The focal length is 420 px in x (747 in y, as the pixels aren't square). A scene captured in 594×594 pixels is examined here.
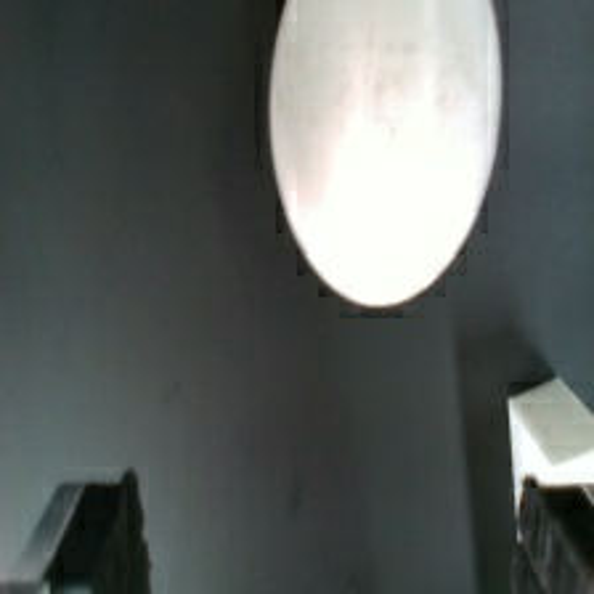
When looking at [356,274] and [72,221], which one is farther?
[72,221]

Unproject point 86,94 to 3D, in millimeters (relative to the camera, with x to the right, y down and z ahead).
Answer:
(-73, -38, 142)

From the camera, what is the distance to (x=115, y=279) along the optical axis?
0.152 m

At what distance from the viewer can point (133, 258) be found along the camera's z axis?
0.152 m

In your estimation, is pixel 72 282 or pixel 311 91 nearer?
pixel 311 91

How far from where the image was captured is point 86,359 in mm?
156

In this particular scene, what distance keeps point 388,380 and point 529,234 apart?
60 millimetres

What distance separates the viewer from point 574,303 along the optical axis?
162mm

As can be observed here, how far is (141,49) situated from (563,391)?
0.169 metres

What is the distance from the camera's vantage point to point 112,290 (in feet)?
0.502

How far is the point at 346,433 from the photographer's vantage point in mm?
166

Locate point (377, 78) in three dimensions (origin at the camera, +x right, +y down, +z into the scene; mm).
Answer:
(16, -26, 90)

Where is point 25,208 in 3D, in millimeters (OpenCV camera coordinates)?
(-97, -17, 147)

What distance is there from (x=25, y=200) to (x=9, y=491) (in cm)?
6.6

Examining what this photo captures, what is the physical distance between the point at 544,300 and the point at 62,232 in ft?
0.588

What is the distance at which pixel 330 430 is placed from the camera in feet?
0.543

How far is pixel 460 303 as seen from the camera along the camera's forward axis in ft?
0.526

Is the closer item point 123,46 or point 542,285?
point 123,46

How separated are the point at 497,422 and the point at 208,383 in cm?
11.5

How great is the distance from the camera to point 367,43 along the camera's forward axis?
9.0 cm

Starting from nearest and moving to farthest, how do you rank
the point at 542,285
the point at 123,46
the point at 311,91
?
the point at 311,91, the point at 123,46, the point at 542,285

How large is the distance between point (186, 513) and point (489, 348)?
12.5 centimetres

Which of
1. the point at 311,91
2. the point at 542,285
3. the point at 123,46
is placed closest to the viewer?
the point at 311,91
